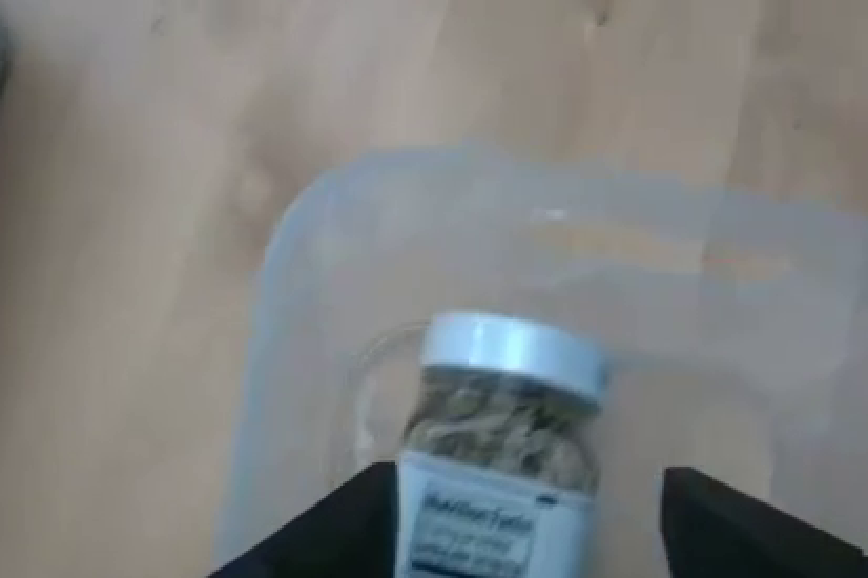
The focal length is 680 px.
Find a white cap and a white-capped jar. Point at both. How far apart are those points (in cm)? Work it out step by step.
White cap: at (526, 349), depth ≈ 14.0 cm
White-capped jar: at (499, 473), depth ≈ 13.6 cm
Offset in the image plane ≈ 2.6 cm
Depth offset = 14.0 − 13.6 = 0.4 cm
Distance = √(offset in the image plane² + depth offset²) = √(2.6² + 0.4²) = 2.6 cm
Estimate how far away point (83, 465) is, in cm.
18.0
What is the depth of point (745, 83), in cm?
21.2
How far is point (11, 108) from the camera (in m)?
0.19
